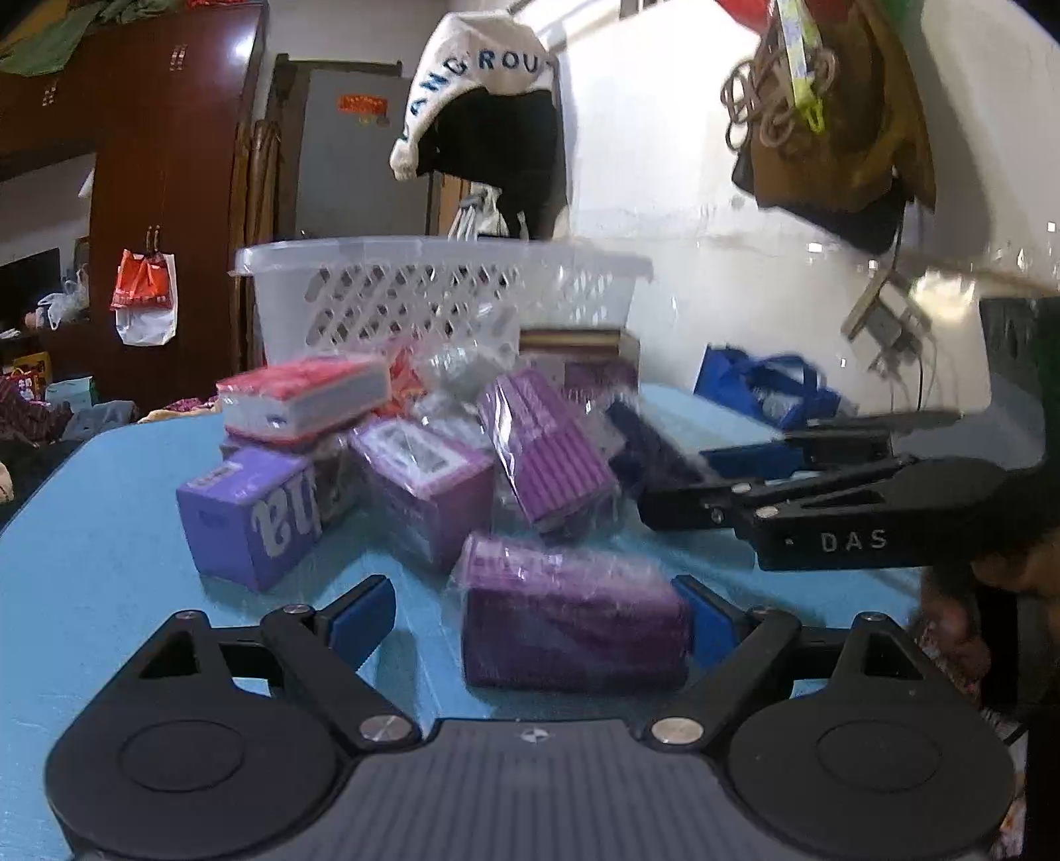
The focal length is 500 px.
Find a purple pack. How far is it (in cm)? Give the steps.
Pixel: (574, 623)
Opposite edges: (463, 610), (690, 625)
Span in the image = √((690 - 463)² + (625 - 610)²) = 227 px
True span ≈ 5.8 cm
Depth = focal length · true span / span in the image = 500 · 5.8 / 227 = 12.8 cm
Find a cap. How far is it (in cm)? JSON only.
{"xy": [477, 100], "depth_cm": 111.0}
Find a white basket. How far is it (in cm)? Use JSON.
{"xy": [438, 292], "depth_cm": 27.5}
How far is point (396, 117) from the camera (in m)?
2.16
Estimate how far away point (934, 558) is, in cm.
10.5
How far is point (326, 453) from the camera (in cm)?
19.8
